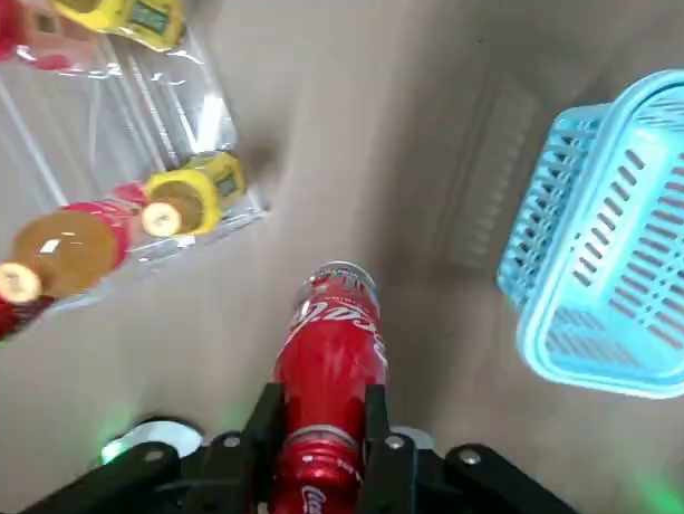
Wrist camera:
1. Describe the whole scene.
A black gripper holds a red can with white lettering above a plain greyish-beige surface. A light blue plastic basket with slots sits on the right, and a clear plastic container with bottles with yellow and red labels is at the upper left.
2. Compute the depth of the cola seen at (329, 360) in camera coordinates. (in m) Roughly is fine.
0.15 m.
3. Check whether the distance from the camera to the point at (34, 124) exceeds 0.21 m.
Yes.
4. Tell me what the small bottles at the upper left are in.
A clear plastic container
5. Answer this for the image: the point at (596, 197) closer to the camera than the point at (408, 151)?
Yes.
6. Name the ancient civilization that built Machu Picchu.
The Inca
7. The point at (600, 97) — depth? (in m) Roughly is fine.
0.54 m.
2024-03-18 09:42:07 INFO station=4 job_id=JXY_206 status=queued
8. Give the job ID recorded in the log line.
JXY_206
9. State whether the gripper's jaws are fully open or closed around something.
The gripper is closed around a red object.
